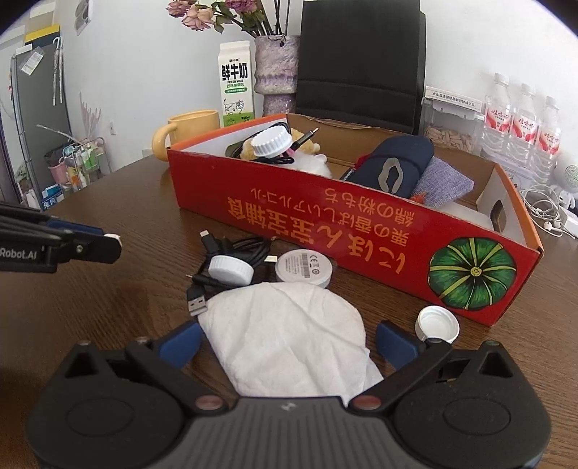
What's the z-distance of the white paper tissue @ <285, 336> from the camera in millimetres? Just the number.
130
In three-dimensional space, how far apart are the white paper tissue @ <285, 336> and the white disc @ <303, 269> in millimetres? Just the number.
67
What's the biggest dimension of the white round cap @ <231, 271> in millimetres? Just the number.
29
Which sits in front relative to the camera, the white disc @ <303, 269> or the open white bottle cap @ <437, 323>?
open white bottle cap
